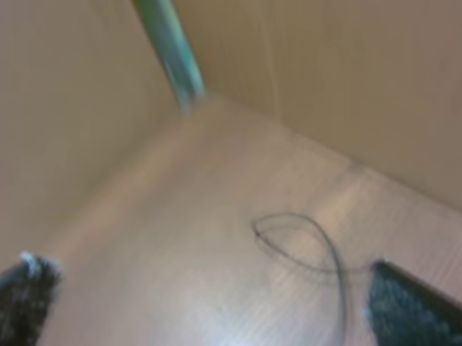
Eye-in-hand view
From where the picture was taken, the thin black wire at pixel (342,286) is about 20.5 inches away.
